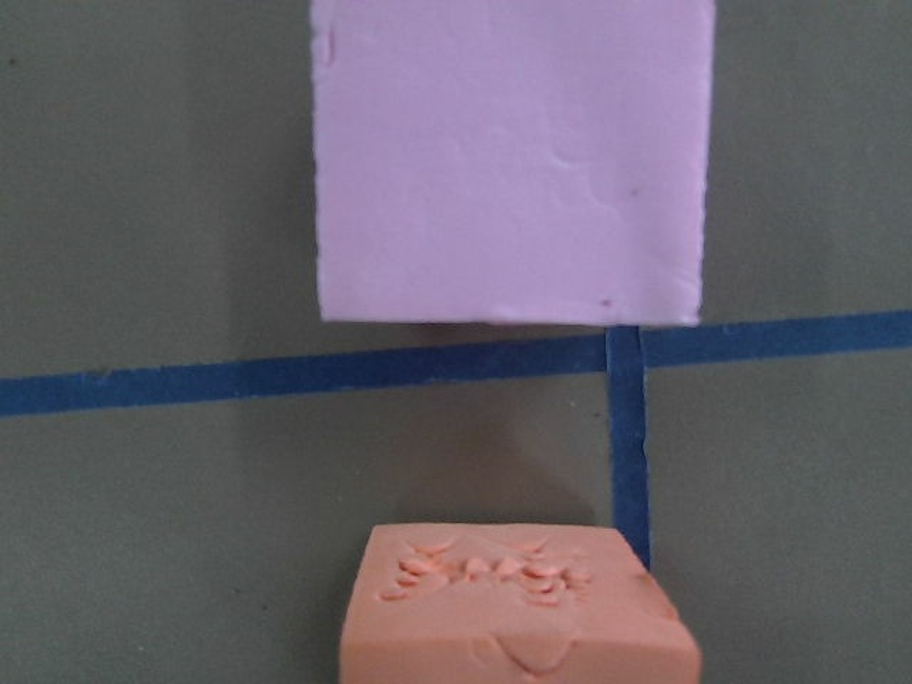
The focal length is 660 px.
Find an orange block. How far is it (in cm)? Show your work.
Location: (520, 613)
Endpoints: (349, 603), (671, 603)
Apparent span = 671 − 349 = 322 px
True span ≈ 6.1 cm
Distance from the camera = focal length × true span ÷ apparent span = 660 × 6.1 ÷ 322 = 12.5 cm
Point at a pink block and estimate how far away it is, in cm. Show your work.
Location: (515, 157)
Endpoints: (315, 163), (706, 163)
Apparent span = 706 − 315 = 391 px
True span ≈ 6.2 cm
Distance from the camera = focal length × true span ÷ apparent span = 660 × 6.2 ÷ 391 = 10.5 cm
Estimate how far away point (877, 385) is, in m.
0.172
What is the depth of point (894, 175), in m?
0.165
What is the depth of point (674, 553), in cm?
17.7
